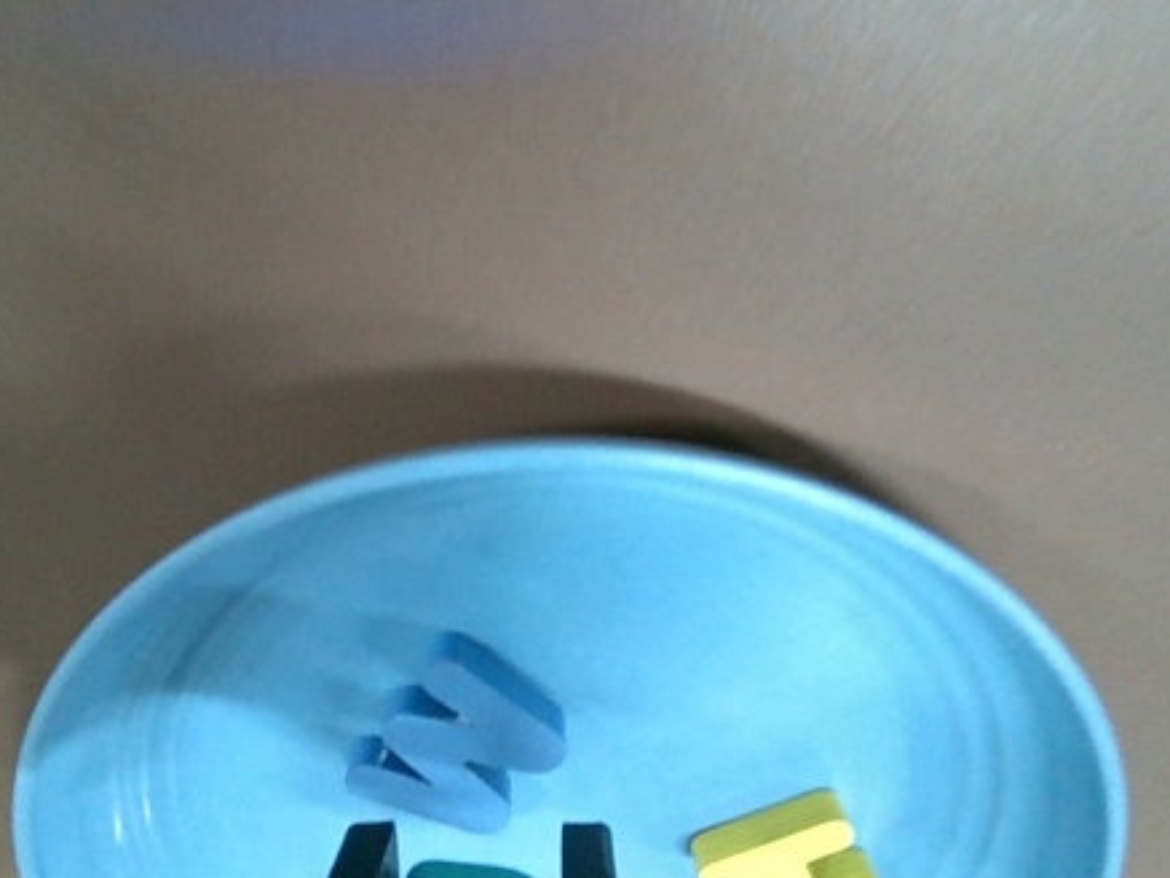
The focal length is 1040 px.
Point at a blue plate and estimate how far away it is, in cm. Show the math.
Pixel: (745, 638)
Edge pixels: (42, 698), (1119, 768)
Apparent span = sqrt((1119 - 42)^2 + (768 - 698)^2) = 1079 px
Actual span: about 17.3 cm
Depth = focal length * actual span / apparent span = 1040 * 17.3 / 1079 = 16.7 cm
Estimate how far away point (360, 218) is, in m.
0.146
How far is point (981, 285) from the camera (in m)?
0.150
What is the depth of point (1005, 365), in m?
0.157
